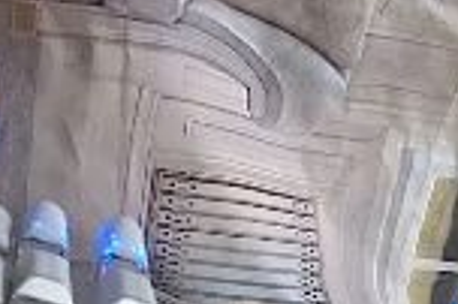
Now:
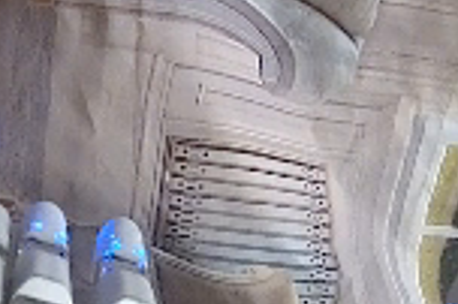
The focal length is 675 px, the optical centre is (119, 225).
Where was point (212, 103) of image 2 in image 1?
[201, 136]
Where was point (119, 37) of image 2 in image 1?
[104, 68]
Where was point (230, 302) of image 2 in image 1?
out of view
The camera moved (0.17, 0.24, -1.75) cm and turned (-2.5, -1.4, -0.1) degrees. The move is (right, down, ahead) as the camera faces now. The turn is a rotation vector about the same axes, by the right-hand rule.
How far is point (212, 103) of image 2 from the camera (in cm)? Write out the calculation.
In image 1: (201, 136)
Lens distortion: small, but non-square pixels can throw off triangulation
Depth ≈ 59.2 cm
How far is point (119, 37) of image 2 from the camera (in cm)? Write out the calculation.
In image 1: (104, 68)
Lens distortion: small, but non-square pixels can throw off triangulation
Depth ≈ 57.2 cm
